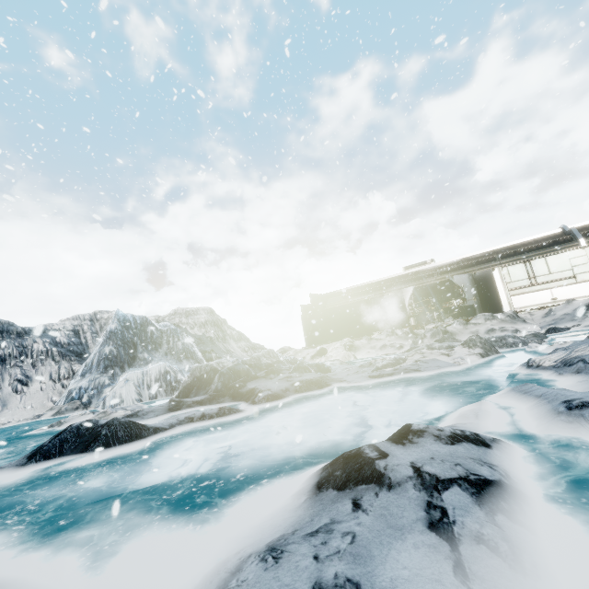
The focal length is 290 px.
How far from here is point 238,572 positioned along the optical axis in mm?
1397

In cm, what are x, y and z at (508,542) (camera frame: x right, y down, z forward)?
(101, 117, 139)

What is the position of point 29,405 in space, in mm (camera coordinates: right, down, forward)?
(-11560, 4845, 12867)

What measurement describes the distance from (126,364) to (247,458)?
13.6 meters

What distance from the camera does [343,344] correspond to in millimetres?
16906

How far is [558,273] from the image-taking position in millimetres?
15836

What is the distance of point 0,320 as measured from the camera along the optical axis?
51.5 ft

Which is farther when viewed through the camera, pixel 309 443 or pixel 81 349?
pixel 81 349

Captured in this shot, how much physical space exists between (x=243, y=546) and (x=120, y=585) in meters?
0.76

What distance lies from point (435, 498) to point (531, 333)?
11.3 meters

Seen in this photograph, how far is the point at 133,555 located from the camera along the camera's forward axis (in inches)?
78.6

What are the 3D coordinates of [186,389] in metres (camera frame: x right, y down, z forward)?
(-3.01, 2.65, 8.20)

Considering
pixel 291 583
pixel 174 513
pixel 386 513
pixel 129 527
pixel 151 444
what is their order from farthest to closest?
pixel 151 444, pixel 174 513, pixel 129 527, pixel 386 513, pixel 291 583

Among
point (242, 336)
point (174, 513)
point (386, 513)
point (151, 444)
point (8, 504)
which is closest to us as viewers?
point (386, 513)

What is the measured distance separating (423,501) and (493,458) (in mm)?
856

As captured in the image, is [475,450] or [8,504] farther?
[8,504]

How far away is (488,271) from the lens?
58.3 feet

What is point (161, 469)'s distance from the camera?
402cm

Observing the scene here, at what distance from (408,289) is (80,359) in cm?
2042

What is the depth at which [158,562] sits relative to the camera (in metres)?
1.86

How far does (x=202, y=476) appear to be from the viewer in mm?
3391

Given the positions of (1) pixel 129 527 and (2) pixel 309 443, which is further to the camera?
(2) pixel 309 443

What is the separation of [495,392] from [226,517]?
14.0 feet
